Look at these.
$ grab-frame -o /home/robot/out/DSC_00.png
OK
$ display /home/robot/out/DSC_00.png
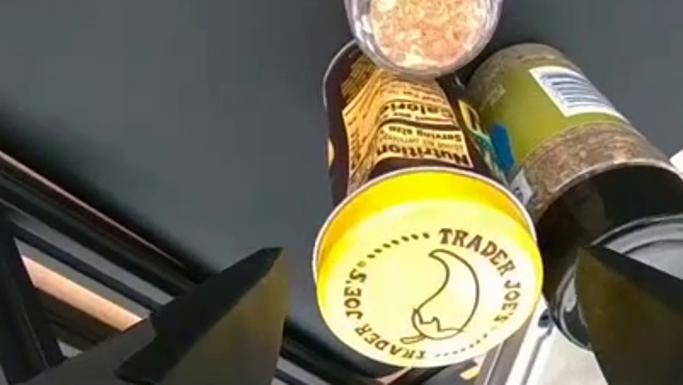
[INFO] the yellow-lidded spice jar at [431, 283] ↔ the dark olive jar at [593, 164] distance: 5.3cm
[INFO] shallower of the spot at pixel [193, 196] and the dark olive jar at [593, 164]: The dark olive jar at [593, 164]
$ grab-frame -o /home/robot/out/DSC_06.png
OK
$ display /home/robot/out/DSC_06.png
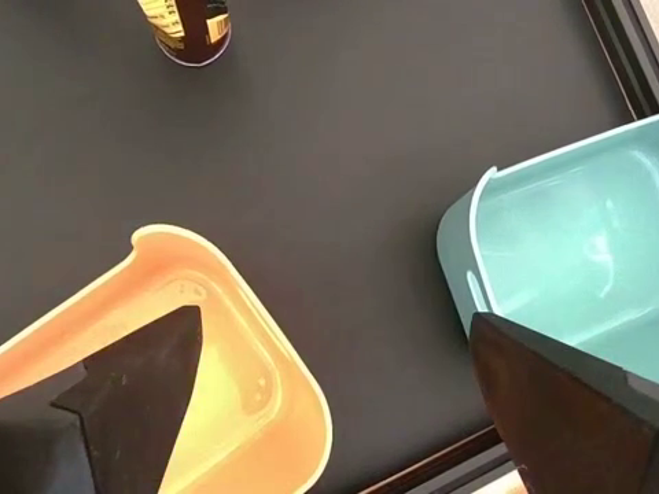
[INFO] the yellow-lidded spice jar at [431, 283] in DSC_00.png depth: 11.2cm
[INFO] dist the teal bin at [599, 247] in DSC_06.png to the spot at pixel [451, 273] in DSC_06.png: 12.0cm
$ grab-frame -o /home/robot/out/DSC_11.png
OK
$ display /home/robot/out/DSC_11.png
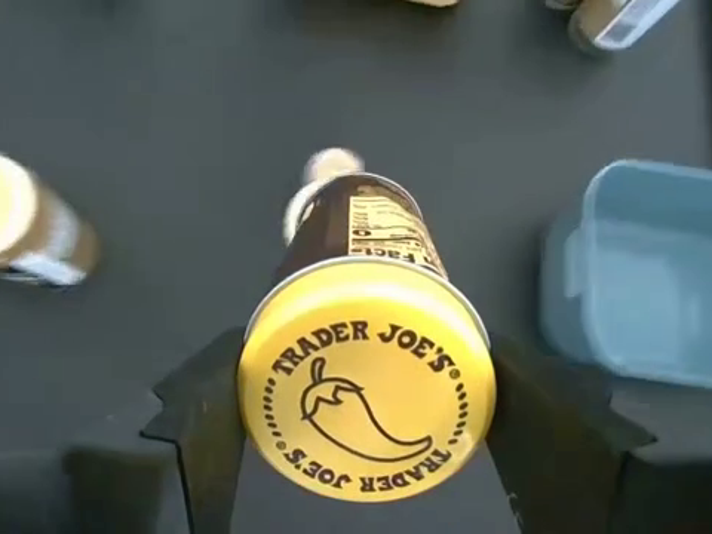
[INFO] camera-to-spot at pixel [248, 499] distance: 32.7cm
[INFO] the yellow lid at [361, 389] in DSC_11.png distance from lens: 8.6cm
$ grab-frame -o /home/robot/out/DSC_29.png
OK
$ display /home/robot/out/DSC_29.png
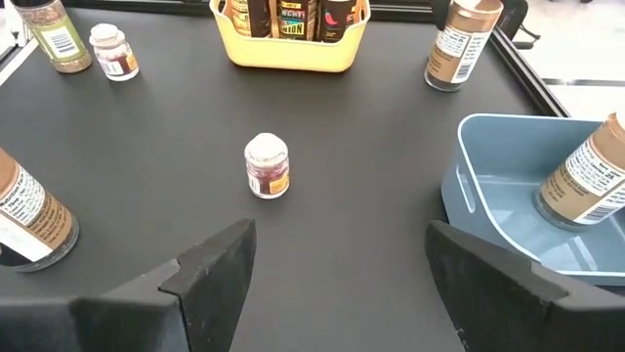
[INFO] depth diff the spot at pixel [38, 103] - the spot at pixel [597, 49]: -200.5cm
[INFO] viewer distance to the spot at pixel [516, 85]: 46.6cm
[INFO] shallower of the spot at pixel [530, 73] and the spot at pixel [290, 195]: The spot at pixel [290, 195]
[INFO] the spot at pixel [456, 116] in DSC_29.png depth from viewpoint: 41.2cm
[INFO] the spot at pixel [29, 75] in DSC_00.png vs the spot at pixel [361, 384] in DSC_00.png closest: The spot at pixel [29, 75] in DSC_00.png
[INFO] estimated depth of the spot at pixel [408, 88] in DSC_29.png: 44.2cm
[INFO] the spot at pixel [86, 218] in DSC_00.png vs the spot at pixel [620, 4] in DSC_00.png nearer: The spot at pixel [620, 4] in DSC_00.png
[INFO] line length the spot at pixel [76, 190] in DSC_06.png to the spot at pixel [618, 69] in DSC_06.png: 38.6cm
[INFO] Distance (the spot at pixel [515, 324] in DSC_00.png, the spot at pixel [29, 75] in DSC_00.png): 17.7cm
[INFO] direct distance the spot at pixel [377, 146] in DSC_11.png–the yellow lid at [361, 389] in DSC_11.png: 34.2cm
